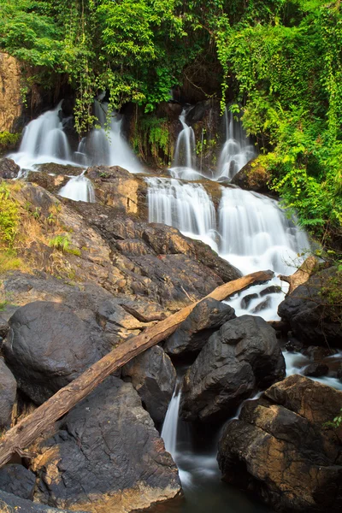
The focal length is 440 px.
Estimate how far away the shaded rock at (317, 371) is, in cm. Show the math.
Endpoints: (304, 369), (328, 372)
Real size ≈ 37.7 cm
Size in the image = sqrt((328 - 304)^2 + (372 - 369)^2) = 24 px
Distance from the camera = focal length * real size / size in the image = 440 * 37.7 / 24 = 691.2 cm
